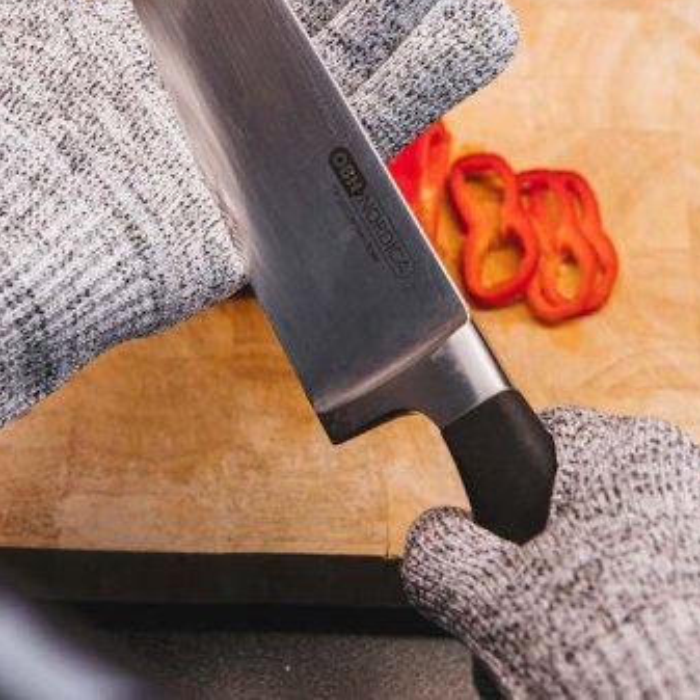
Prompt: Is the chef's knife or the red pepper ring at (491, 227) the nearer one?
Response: The chef's knife.

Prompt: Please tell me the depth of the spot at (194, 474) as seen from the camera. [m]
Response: Approximately 0.82 metres.

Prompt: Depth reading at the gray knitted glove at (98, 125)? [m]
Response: Approximately 0.78 metres.

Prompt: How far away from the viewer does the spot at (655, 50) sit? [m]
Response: Approximately 0.93 metres.

